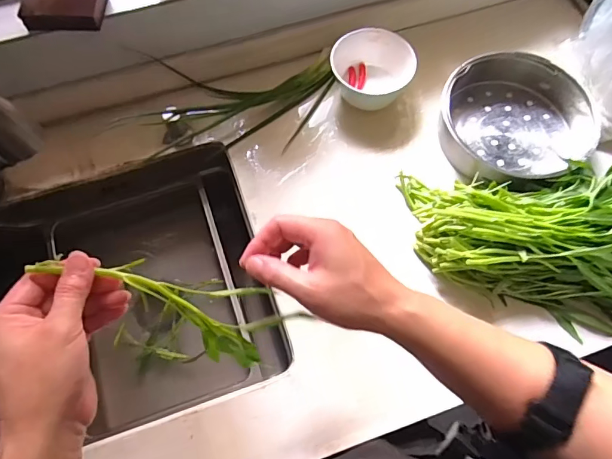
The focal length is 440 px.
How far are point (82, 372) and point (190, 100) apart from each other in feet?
1.63

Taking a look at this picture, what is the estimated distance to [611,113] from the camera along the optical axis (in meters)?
0.64

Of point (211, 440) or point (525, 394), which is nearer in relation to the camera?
point (525, 394)

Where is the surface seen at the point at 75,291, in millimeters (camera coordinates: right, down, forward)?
(-166, 45, 318)

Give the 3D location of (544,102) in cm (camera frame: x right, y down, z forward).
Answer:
(38.0, -20.2, 70.2)

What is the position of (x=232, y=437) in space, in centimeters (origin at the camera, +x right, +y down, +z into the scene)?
(-8.7, 24.6, 52.3)

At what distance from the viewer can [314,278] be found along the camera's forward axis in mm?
332

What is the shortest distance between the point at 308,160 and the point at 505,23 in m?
0.49

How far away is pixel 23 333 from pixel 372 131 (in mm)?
626

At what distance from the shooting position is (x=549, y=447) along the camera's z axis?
1.003ft

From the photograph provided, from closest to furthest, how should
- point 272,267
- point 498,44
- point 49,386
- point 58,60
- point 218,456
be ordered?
point 49,386
point 272,267
point 218,456
point 58,60
point 498,44

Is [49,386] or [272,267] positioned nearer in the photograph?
[49,386]

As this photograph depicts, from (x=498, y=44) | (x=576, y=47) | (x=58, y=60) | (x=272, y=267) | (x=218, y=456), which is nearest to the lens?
(x=272, y=267)

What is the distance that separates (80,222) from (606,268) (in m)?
0.75

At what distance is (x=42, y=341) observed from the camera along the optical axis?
0.959 feet

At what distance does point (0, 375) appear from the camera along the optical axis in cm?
28.6

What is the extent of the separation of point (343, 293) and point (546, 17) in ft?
2.54

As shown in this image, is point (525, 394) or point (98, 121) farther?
point (98, 121)

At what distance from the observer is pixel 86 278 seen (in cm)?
32.7

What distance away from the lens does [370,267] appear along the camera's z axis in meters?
0.34

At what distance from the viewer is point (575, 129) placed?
66.1 centimetres

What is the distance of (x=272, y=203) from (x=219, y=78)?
239 mm

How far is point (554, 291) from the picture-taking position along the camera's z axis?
1.878 ft
